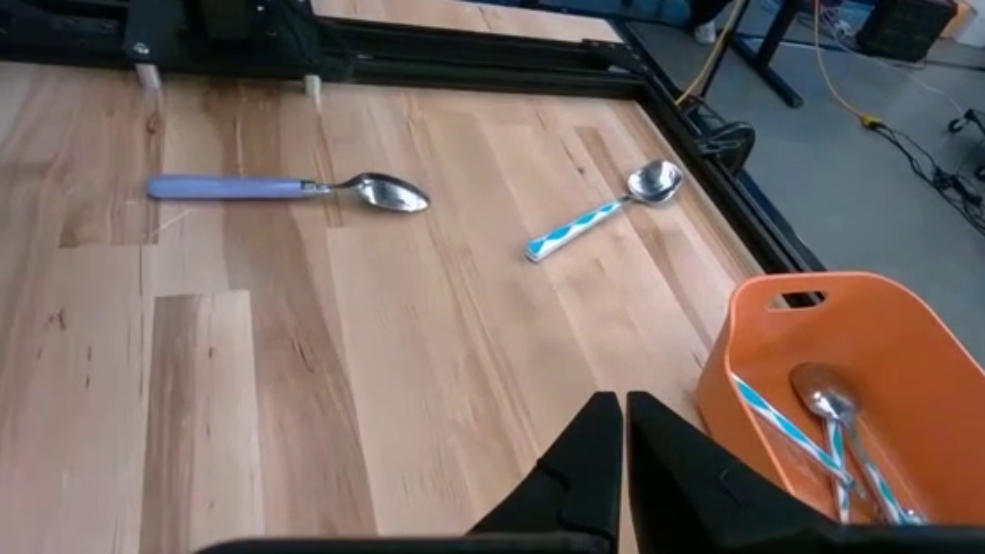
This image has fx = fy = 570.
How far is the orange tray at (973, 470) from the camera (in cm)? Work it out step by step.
Actual size ≈ 12.4 cm
Opposite edges: (901, 499), (915, 295)
Size in the image = sqrt((915 - 901)^2 + (499 - 295)^2) = 204 px
Depth = focal length * actual size / size in the image = 570 * 12.4 / 204 = 34.6 cm
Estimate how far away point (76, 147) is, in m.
0.347
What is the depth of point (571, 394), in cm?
33.1
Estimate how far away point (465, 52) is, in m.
0.529
